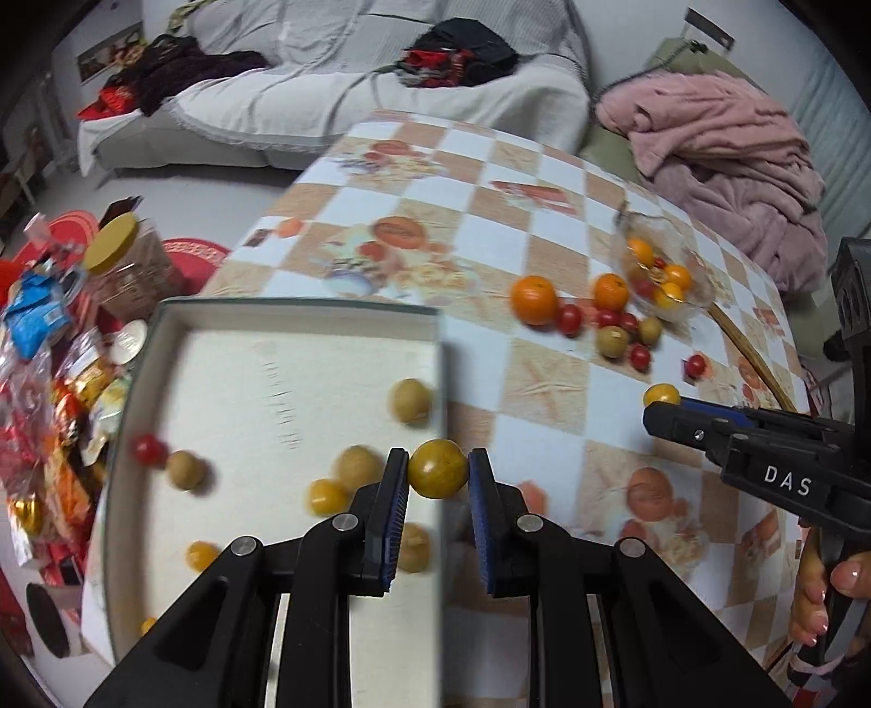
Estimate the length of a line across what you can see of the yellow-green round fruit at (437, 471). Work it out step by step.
Real span: about 2.2 cm
Edge pixels: (437, 438), (437, 499)
Span in the image = 499 - 438 = 61 px
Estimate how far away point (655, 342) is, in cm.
24.9
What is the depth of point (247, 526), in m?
0.16
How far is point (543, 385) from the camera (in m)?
0.23
